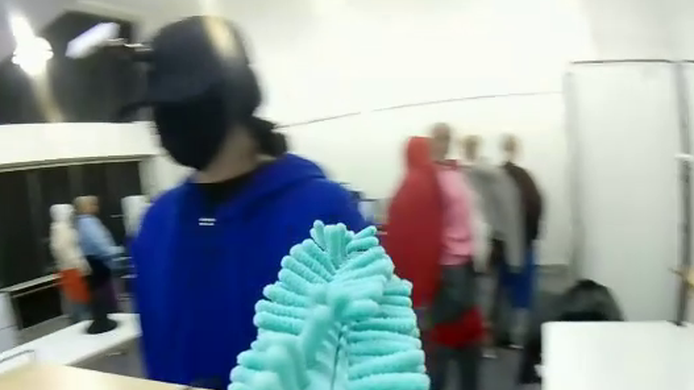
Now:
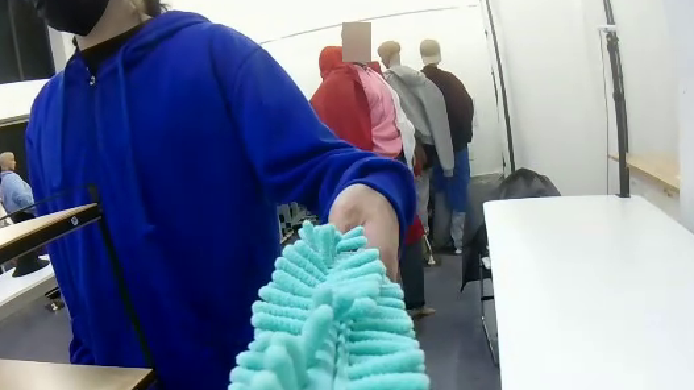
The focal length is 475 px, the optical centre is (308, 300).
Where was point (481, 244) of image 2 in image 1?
[537, 353]
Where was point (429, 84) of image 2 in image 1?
[505, 182]
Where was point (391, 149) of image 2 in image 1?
[461, 251]
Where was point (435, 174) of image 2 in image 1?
[501, 271]
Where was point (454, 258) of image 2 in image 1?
[510, 353]
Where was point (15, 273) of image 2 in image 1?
[87, 330]
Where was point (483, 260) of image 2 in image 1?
[536, 367]
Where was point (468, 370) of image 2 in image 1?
out of view
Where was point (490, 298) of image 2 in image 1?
out of view
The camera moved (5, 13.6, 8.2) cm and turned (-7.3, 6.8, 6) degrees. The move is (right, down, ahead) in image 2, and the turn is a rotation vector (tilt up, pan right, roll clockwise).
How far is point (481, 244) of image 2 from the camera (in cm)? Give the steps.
In image 1: (537, 353)
Lens distortion: too large to triangulate
Depth ≈ 223.5 cm
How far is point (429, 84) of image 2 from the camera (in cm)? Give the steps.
In image 1: (505, 182)
Lens distortion: too large to triangulate
Depth ≈ 275.9 cm
